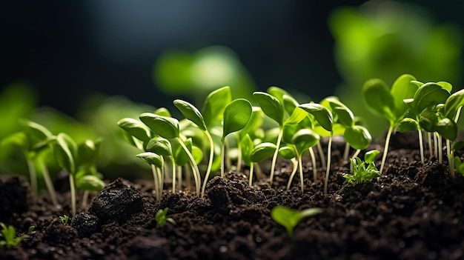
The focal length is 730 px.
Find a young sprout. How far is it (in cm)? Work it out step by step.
Location: (389, 102)
Opposite edges: (380, 173), (398, 77)
Apparent size = √((398 − 380)² + (173 − 77)²) = 98 px
Actual size ≈ 4.3 cm
Distance = focal length × actual size ÷ apparent size = 730 × 4.3 ÷ 98 = 32.0 cm
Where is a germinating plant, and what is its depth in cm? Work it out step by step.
Location: (292, 216)
Opposite edges: (272, 218), (322, 212)
Apparent size = √((322 − 272)² + (218 − 212)²) = 50 px
Actual size ≈ 1.8 cm
Distance = focal length × actual size ÷ apparent size = 730 × 1.8 ÷ 50 = 26.3 cm
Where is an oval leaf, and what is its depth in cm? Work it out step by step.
Location: (236, 115)
Opposite edges: (222, 138), (246, 100)
Apparent size = √((246 − 222)² + (138 − 100)²) = 45 px
Actual size ≈ 1.8 cm
Distance = focal length × actual size ÷ apparent size = 730 × 1.8 ÷ 45 = 29.2 cm
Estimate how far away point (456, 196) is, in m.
0.28
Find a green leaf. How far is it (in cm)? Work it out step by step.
Location: (379, 99)
Opposite edges: (368, 80), (393, 122)
Apparent size = √((393 − 368)² + (122 − 80)²) = 49 px
Actual size ≈ 2.2 cm
Distance = focal length × actual size ÷ apparent size = 730 × 2.2 ÷ 49 = 32.8 cm
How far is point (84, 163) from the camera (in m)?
0.35
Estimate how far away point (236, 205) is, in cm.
29.7
